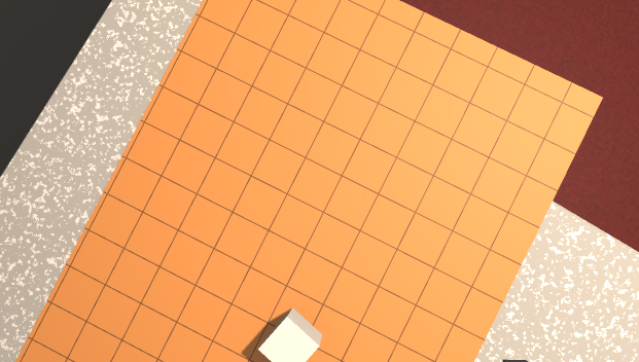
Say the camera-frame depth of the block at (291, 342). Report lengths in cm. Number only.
34.4
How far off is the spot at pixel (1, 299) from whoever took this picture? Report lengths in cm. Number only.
39.9
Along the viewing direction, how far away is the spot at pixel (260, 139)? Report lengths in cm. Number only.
38.9
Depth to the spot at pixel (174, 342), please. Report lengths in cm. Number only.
38.3
